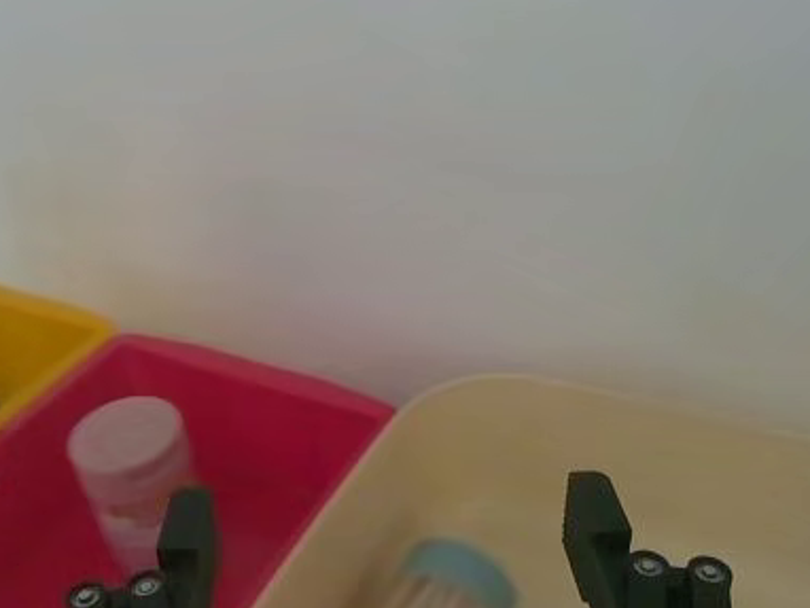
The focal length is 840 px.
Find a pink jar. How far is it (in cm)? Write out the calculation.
Position in the image: (130, 454)
Endpoints: (91, 502), (190, 458)
Size in the image = √((190 - 91)² + (502 - 458)²) = 108 px
Physical size ≈ 4.5 cm
Depth = focal length · physical size / size in the image = 840 · 4.5 / 108 = 35.0 cm
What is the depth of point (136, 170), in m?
0.49
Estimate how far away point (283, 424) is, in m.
0.41
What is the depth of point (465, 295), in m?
0.43
